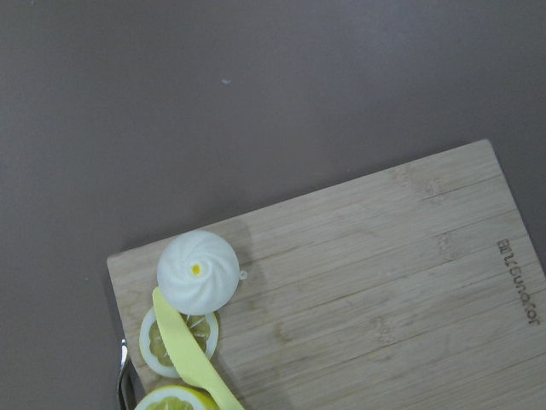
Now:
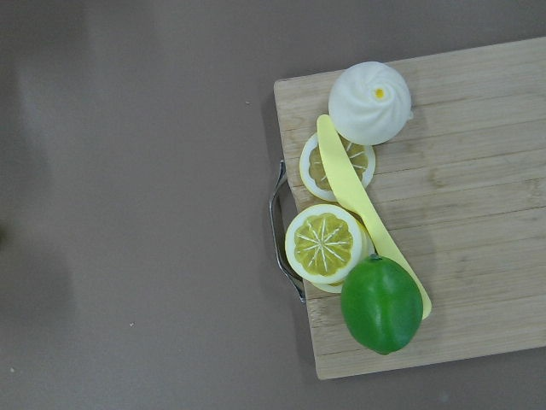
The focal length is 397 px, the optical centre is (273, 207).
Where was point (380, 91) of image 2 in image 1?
[196, 267]
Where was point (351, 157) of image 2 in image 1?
[192, 326]
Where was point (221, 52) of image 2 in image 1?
[56, 232]
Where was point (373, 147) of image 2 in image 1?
[213, 312]
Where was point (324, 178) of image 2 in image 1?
[166, 354]
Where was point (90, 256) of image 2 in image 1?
out of view
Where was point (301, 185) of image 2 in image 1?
[145, 365]
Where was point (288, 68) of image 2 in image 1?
[126, 239]
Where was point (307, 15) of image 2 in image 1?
[140, 185]
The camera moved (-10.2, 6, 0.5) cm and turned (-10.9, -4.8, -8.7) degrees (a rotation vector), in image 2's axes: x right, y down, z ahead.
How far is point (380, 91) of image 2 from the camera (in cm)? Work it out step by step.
In image 1: (196, 267)
Lens distortion: small
Corrected for the turn = (196, 267) rotated by (10.9, 4.8, 8.7) degrees = (228, 181)
Disparity in x = 228 - 380 = -152 px
Pixels from centre = 228 - 273 = -45 px
Depth = (focal length · move right - pixels from centre · move ahead) / disparity = (397 · (-10.2) - (-45) · 0.5) / (-152) = (-4049.4 - (-22.5)) / (-152) = -4026.9 / (-152) = 26.5 cm
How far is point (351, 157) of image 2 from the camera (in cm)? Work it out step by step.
In image 1: (192, 326)
Lens distortion: small
Corrected for the turn = (192, 326) rotated by (10.9, 4.8, 8.7) degrees = (218, 236)
Disparity in x = 218 - 351 = -133 px
Pixels from centre = 218 - 273 = -55 px
Depth = (focal length · move right - pixels from centre · move ahead) / disparity = (397 · (-10.2) - (-55) · 0.5) / (-133) = (-4049.4 - (-27.5)) / (-133) = -4021.9 / (-133) = 30.2 cm
